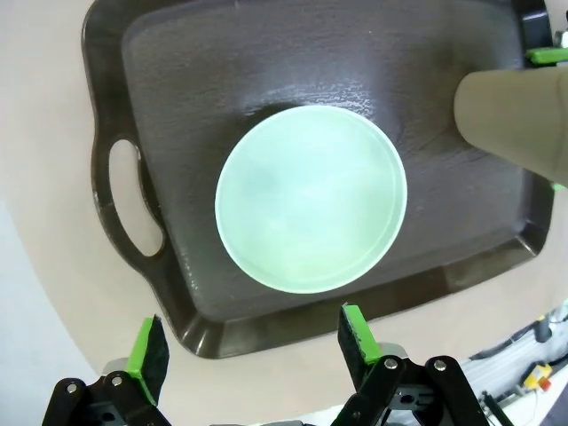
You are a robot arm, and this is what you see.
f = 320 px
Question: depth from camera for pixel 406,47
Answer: Approximately 0.205 m

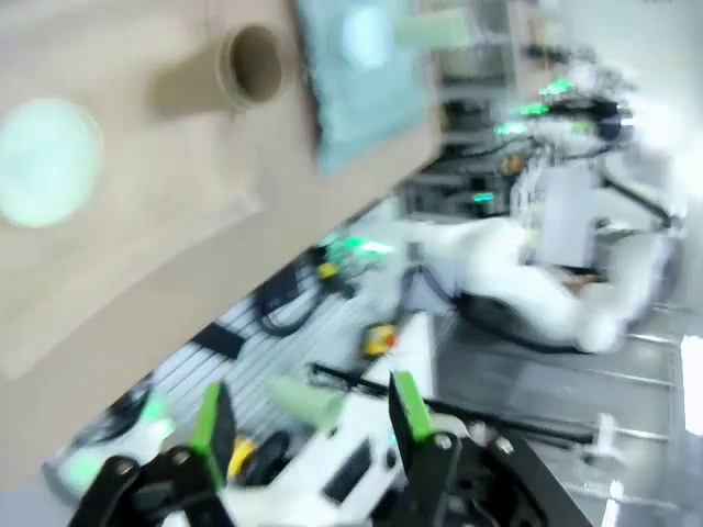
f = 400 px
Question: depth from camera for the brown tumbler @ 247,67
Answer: Approximately 0.368 m

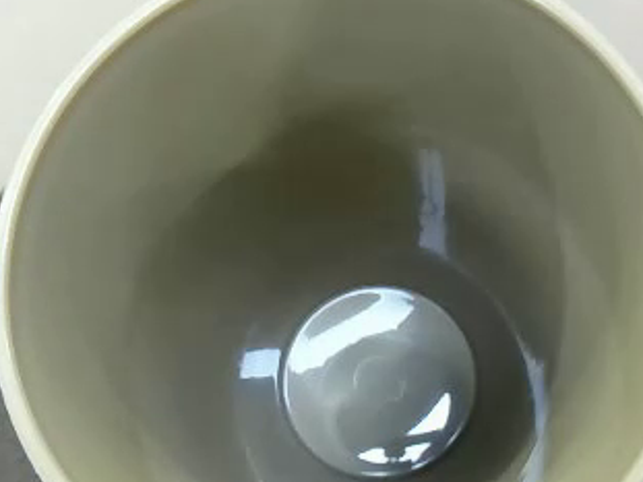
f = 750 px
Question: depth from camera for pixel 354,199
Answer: Approximately 0.159 m

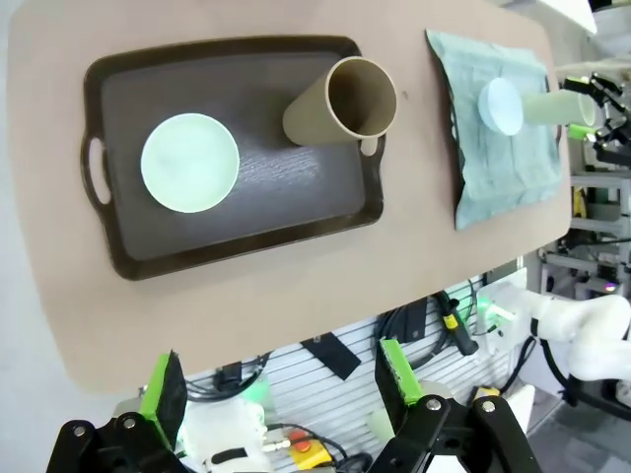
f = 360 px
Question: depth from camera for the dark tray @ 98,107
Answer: Approximately 0.378 m

